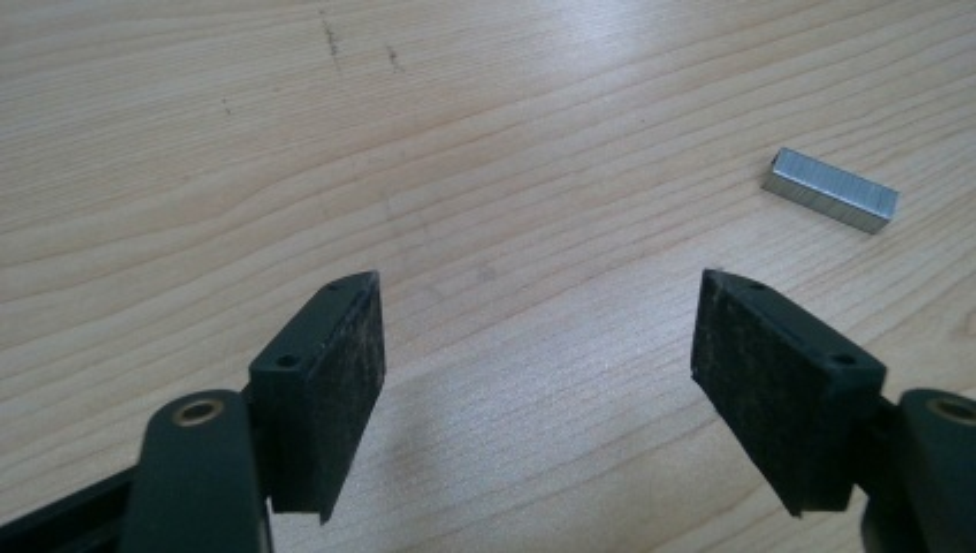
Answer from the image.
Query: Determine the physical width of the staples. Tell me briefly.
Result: The span of the staples from edge to edge is 1.4 centimeters.
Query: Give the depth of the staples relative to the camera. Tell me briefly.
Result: Measured from the camera, the staples is 15.1 centimeters away.
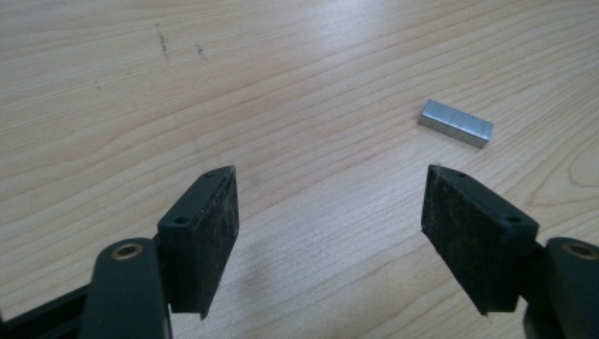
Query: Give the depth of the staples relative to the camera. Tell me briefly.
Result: Measured from the camera, the staples is 16.0 centimeters away.
